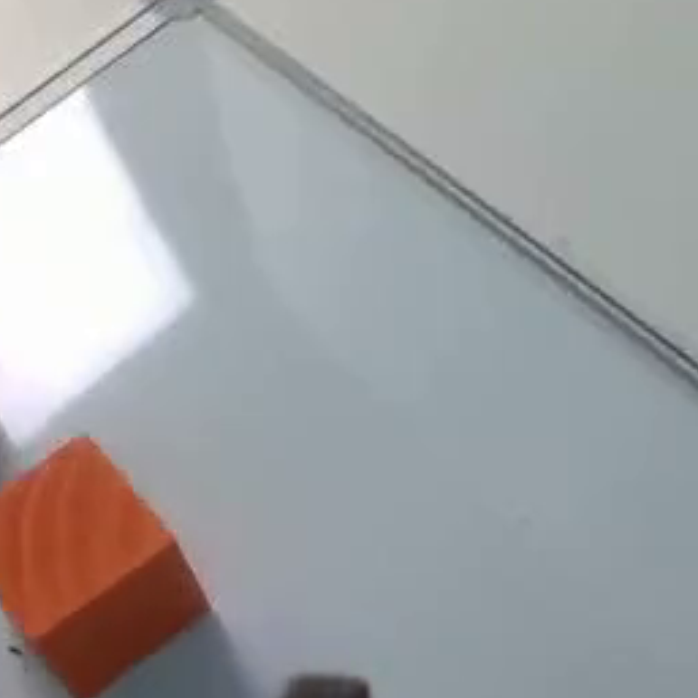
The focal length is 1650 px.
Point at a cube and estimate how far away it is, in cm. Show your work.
Pixel: (71, 552)
Opposite edges: (18, 480), (148, 653)
Size in pixels = √((148 − 18)² + (653 − 480)²) = 216 px
True size ≈ 6.7 cm
Distance from the camera = focal length × true size / size in pixels = 1650 × 6.7 / 216 = 51.2 cm
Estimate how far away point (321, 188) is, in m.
0.609
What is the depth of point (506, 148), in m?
0.616
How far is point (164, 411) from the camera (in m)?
0.561
